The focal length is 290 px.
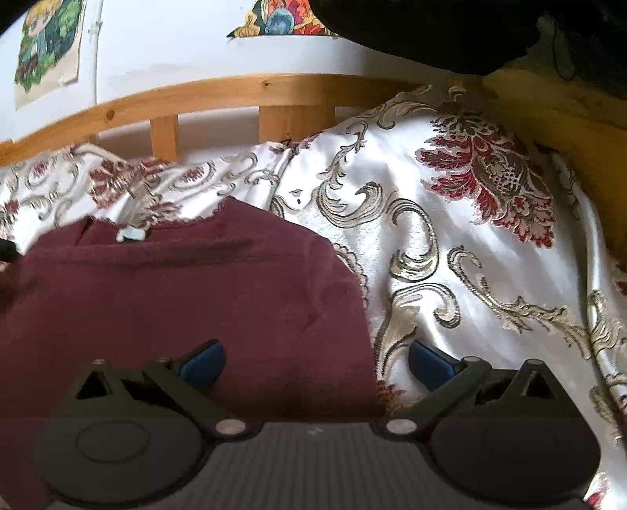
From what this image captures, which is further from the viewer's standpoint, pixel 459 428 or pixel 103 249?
pixel 103 249

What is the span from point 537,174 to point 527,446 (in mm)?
287

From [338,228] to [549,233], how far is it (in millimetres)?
187

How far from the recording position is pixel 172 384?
7.4 cm

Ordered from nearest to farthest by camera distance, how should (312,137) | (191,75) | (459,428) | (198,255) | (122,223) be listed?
1. (459,428)
2. (198,255)
3. (122,223)
4. (312,137)
5. (191,75)

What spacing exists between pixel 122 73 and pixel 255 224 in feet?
1.673

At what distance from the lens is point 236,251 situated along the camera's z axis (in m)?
0.207

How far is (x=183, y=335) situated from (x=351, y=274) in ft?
0.391

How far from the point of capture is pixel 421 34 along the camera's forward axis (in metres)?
0.175

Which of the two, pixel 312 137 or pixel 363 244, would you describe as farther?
pixel 312 137

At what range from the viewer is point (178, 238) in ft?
0.759

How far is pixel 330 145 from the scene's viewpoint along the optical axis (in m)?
0.323

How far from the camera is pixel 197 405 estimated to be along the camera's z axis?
0.212ft

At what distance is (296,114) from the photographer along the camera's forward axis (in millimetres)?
405

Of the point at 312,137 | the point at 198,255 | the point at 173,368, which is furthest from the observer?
the point at 312,137

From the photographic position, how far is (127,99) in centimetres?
35.1

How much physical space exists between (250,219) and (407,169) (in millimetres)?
141

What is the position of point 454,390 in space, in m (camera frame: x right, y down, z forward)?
(0.038, 0.033, 0.070)

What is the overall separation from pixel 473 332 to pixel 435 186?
5.04 inches

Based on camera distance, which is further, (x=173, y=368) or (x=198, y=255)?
(x=198, y=255)

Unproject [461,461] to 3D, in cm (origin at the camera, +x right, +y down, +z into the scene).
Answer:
(2.8, 3.6, 4.2)

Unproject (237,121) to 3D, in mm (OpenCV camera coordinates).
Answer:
(-131, -249, 420)

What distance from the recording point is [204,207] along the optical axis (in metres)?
0.283
